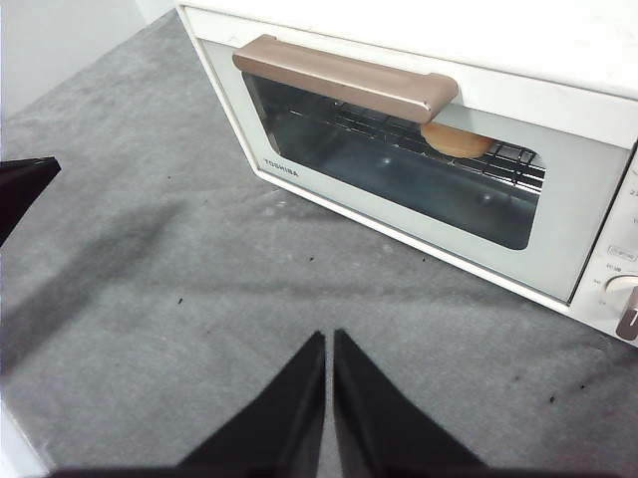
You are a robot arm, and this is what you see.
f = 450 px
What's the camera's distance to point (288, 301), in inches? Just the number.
15.0
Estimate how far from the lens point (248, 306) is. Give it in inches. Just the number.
15.1
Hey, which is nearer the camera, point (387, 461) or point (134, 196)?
point (387, 461)
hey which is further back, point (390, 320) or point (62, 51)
point (62, 51)
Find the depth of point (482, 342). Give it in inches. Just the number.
12.9
